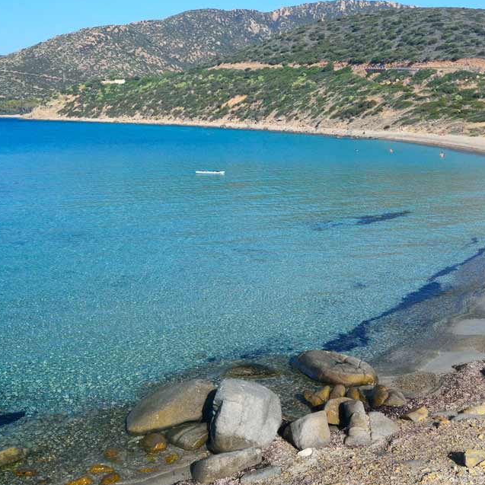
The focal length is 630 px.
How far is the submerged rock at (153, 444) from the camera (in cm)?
844.5
